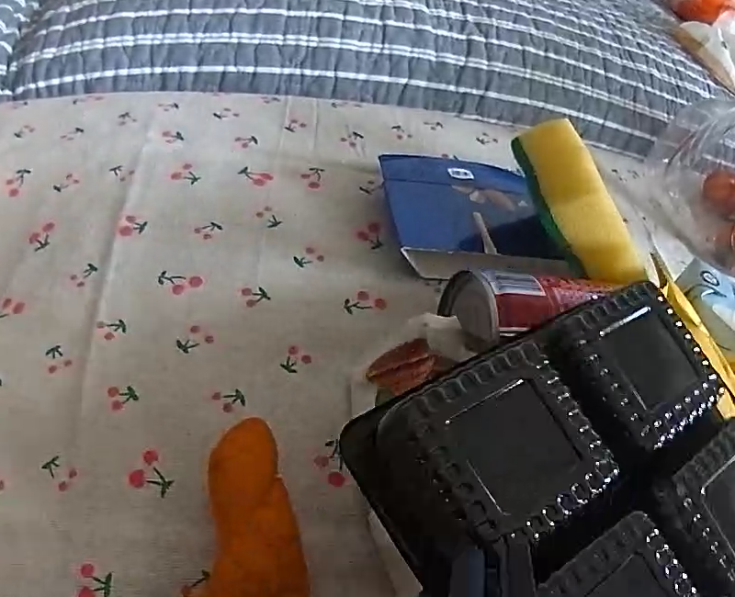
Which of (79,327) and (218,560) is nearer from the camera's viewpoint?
(218,560)

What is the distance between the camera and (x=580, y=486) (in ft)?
0.371

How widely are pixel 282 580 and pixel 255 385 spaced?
0.077 metres

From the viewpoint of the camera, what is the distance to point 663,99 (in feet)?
1.279

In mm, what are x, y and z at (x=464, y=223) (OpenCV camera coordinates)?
(43, -35, 257)

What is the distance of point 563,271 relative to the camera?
25.3 cm

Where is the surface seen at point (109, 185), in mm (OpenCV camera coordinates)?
(-125, -58, 249)

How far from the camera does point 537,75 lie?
36.0 centimetres

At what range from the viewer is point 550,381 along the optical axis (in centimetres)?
12.9

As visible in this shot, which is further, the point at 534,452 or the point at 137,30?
the point at 137,30

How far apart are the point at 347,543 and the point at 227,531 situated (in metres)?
0.043

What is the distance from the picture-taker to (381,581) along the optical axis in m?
0.162

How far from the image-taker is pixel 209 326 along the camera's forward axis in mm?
213

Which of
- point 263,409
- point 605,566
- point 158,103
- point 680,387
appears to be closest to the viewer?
point 605,566

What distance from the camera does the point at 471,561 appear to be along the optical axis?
9.6 centimetres

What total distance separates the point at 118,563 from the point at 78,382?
0.221 feet

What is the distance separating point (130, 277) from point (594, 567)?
19.9 cm

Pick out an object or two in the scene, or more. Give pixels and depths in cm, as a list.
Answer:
- orange peel (254, 544): 14.1 cm
- table (50, 313): 20.1 cm
- black plastic four-cell tray (584, 444): 12.0 cm
